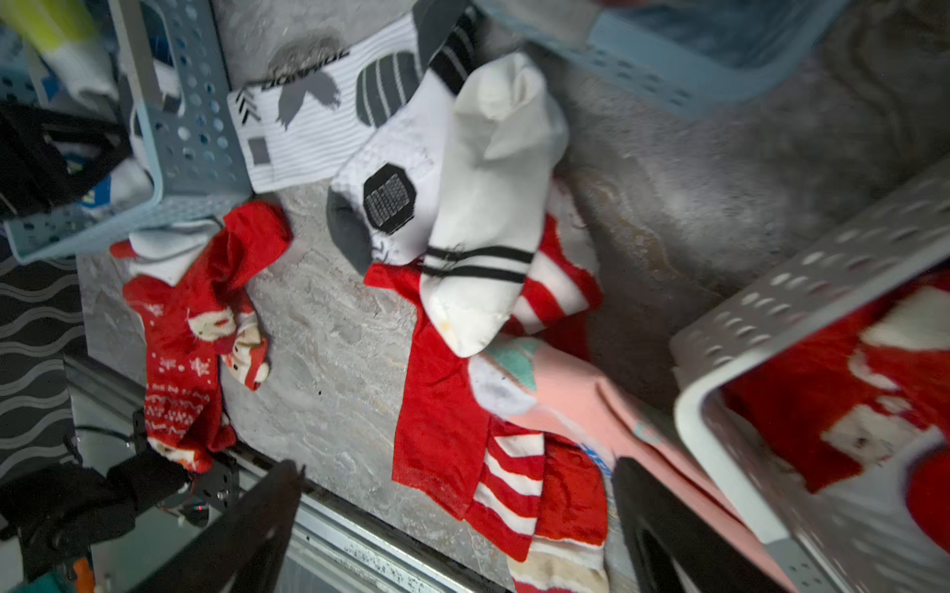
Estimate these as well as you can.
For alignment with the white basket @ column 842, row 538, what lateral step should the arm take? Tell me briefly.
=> From here, 8.6 in to the right.
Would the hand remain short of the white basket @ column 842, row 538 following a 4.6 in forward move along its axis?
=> Nope
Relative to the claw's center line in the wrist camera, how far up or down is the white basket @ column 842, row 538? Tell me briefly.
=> A correction of 4.6 in down.
